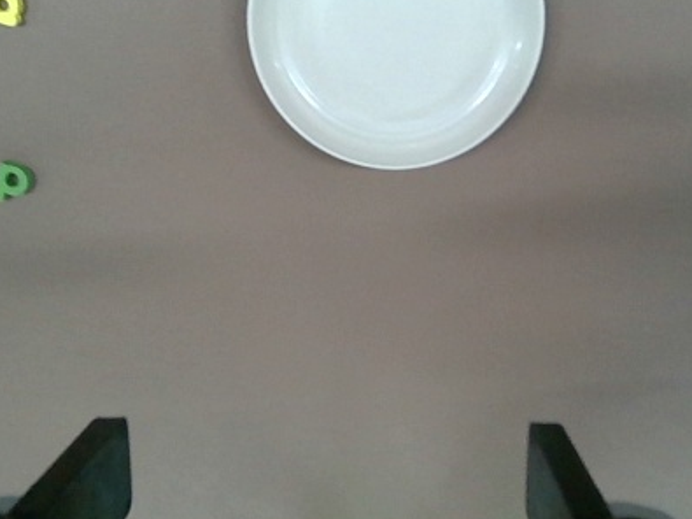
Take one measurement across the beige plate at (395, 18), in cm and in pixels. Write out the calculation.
True span ~ 20.0 cm
Edges: (246, 18), (545, 18)
Apparent span = 545 - 246 = 299 px
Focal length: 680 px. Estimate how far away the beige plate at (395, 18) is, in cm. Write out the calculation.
Distance from the camera = focal length * true span / apparent span = 680 * 20.0 / 299 = 45.5 cm
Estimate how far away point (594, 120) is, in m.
0.496
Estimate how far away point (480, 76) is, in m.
0.480
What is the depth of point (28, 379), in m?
0.574
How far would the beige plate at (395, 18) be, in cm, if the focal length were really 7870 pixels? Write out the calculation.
Distance from the camera = focal length * true span / apparent span = 7870 * 20.0 / 299 = 526.4 cm
